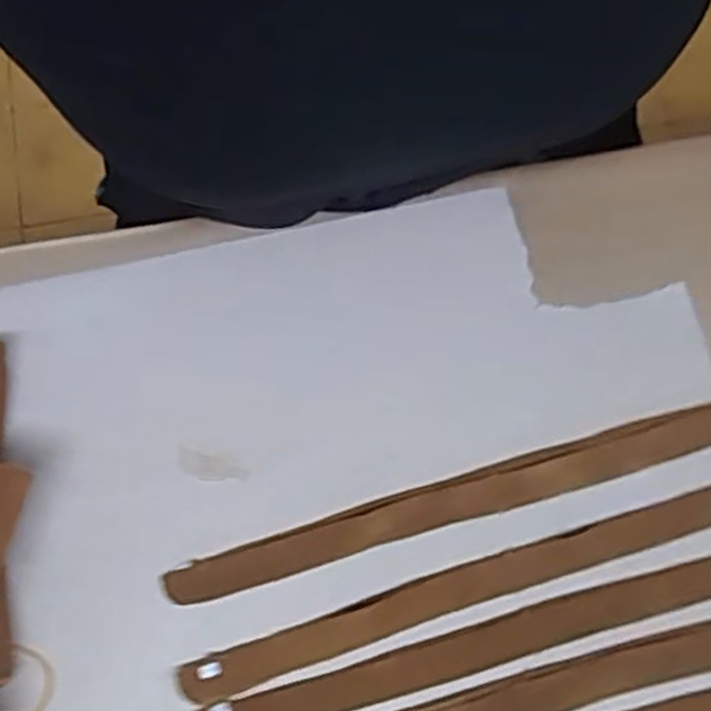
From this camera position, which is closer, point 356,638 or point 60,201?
point 356,638

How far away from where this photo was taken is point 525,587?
41.8 centimetres

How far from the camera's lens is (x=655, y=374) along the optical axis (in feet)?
1.441

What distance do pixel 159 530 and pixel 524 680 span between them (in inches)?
7.35

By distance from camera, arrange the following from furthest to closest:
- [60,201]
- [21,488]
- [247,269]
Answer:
1. [60,201]
2. [247,269]
3. [21,488]

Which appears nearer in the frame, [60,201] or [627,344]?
[627,344]

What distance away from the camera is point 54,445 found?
1.390ft

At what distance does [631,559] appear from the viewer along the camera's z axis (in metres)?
0.423

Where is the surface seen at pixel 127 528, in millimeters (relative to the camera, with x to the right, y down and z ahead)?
(-112, 84, 415)

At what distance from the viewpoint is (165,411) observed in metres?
0.428

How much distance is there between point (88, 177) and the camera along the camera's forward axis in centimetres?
119.1

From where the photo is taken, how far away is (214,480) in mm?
420

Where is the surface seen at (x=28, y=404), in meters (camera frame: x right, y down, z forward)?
(-0.167, 0.025, 0.428)

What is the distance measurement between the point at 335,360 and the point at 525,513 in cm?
12.1

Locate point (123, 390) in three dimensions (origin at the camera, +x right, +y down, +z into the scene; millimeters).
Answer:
(-118, 18, 428)

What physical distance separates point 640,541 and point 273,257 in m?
0.234

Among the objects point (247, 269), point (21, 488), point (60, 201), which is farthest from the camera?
point (60, 201)

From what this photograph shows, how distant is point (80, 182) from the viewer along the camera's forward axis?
1188 mm

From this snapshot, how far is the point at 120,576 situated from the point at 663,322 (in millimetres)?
304

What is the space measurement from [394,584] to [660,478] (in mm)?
143

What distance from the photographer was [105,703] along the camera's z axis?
0.394 m

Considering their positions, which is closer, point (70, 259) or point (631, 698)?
point (631, 698)

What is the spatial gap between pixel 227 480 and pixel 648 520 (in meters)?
0.210
